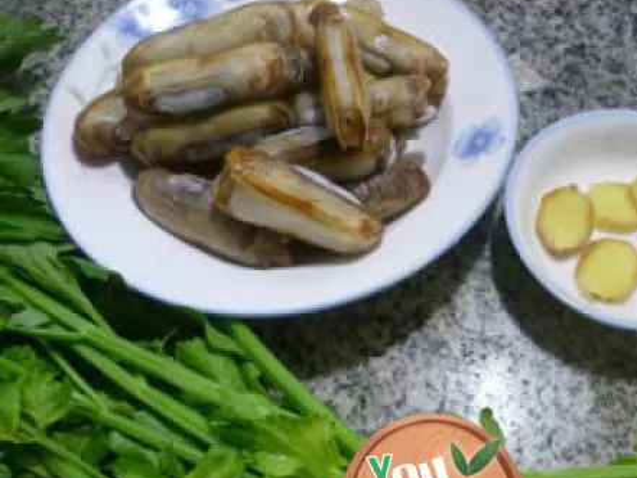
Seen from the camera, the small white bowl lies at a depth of 64 cm.
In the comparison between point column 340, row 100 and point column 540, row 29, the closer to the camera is point column 340, row 100.
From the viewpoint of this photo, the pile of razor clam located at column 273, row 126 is 59 cm away.
